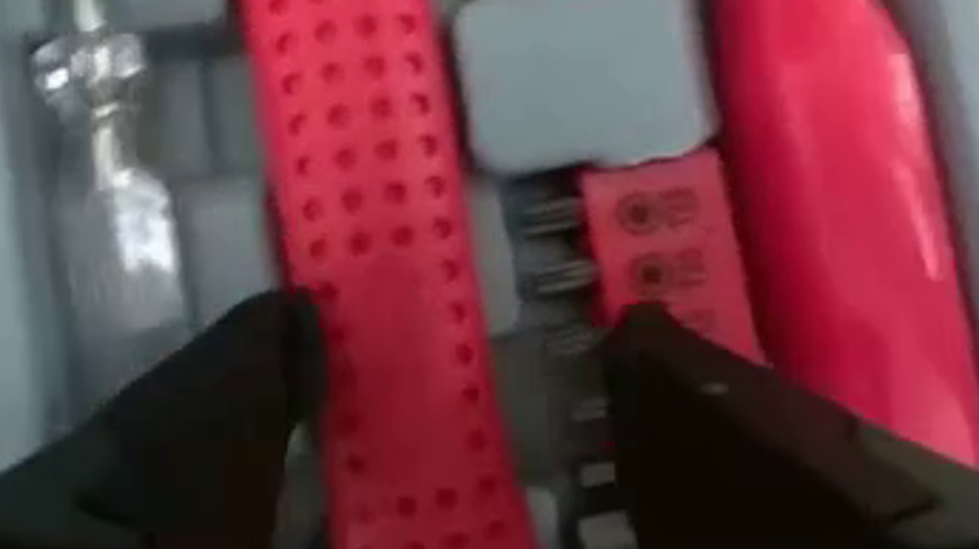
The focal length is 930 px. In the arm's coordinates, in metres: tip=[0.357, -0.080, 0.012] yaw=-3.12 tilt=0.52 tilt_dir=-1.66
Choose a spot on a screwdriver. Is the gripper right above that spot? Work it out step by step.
Screwdriver: at (365, 152)
Spot straight below the gripper: (457, 348)
Error right in the image ≈ -0.012 m
Error up in the image ≈ 0.022 m
Image right, in the arm's axes = (cos(yaw), sin(yaw)) = (cos(-3.12), sin(-3.12)) = (-1.000, -0.022)
Image up, in the arm's axes = (-sin(yaw), cos(yaw)) = (0.022, -1.000)
Move = error right · image right + error up · image up = -0.012 · (-1.000, -0.022) + 0.022 · (0.022, -1.000) = (0.012, -0.022) m
Goal = tip + move = (0.357, -0.080) + (0.012, -0.022) = (0.369, -0.102) m
Distance to move = √(0.012² + (-0.022)²) = 0.025 m
Lined up (within 0.02 m)? 0.025 ≥ 0.02, so no
